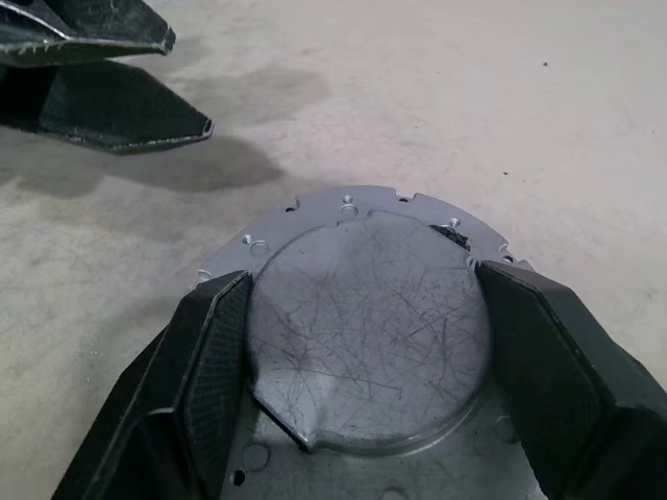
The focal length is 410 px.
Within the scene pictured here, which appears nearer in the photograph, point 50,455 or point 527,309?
point 527,309

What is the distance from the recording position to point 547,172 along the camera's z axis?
6.75 inches

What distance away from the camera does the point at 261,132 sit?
19.2 cm

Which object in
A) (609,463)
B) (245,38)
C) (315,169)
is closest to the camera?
(609,463)

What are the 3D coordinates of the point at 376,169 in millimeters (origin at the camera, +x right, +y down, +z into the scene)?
(21, -34, 175)

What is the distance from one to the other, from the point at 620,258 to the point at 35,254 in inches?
8.14

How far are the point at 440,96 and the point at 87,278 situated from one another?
179mm

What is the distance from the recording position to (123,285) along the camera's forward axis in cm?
13.5

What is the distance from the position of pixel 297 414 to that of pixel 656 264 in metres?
0.137

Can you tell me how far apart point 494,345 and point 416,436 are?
0.093 feet

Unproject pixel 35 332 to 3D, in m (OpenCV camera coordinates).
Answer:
(-0.089, 0.025, 0.123)

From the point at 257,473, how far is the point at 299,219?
66 mm

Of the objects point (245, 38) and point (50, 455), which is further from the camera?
point (245, 38)

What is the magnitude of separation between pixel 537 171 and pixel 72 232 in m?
0.186

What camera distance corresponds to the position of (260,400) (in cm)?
8.5

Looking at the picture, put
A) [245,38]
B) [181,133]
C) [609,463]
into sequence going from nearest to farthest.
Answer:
[609,463], [181,133], [245,38]

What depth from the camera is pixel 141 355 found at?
69 mm

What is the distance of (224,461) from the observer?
0.076 metres

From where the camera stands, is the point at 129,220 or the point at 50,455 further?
the point at 129,220

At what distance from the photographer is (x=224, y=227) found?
154mm

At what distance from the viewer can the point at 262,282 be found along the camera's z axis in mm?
103

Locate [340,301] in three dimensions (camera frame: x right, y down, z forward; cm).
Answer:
(0.3, 1.2, 9.7)

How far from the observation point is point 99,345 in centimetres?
12.1
